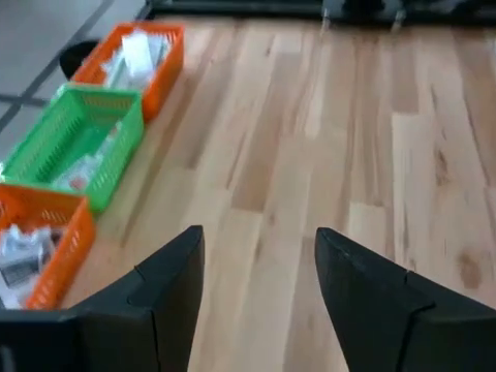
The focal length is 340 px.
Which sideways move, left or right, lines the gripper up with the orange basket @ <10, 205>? Left
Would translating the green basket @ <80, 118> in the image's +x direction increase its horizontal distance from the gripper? No
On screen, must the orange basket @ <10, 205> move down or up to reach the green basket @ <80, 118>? Up
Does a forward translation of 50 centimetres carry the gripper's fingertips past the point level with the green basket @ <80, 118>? Yes
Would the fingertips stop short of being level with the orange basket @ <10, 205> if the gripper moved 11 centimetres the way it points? Yes
